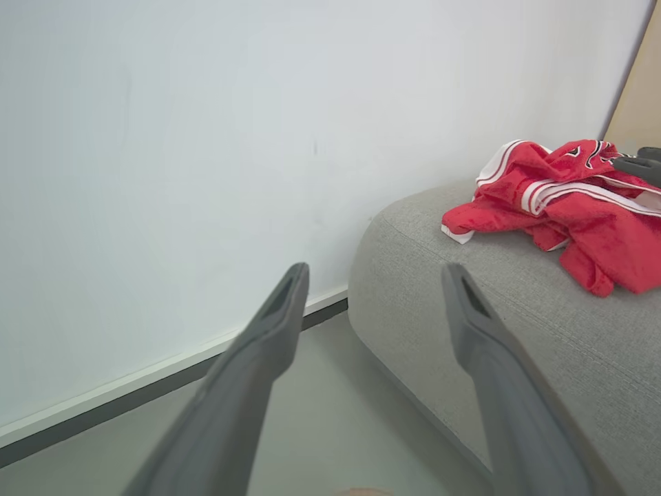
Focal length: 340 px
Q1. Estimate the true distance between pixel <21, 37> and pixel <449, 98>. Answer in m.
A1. 0.643

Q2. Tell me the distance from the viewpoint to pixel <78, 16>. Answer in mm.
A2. 343

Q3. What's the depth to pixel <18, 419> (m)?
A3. 0.475

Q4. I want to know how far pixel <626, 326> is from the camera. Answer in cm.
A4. 28.5

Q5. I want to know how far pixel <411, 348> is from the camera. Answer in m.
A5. 0.453

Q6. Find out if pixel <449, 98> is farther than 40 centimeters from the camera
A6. yes

